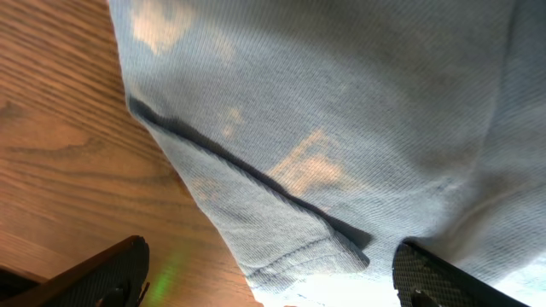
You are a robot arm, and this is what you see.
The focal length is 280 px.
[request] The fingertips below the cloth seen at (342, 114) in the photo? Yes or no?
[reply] Yes.
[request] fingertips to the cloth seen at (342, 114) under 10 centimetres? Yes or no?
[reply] Yes.
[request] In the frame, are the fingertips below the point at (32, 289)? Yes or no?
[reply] No.
